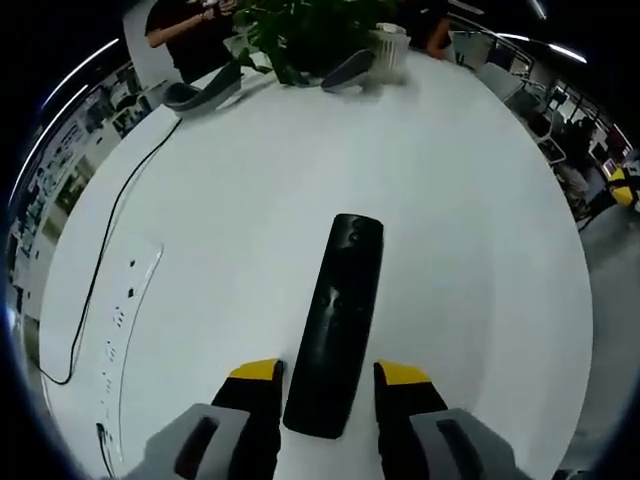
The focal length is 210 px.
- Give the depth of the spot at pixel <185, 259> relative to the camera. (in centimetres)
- approx. 15.6 centimetres
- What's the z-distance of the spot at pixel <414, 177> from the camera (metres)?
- approx. 0.192 metres
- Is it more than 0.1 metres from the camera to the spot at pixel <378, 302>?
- yep
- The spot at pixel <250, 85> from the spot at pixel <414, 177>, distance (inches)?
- approx. 16.8 inches
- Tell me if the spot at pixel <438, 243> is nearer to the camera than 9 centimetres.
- nope
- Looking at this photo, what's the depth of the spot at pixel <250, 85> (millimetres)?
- approx. 330 millimetres
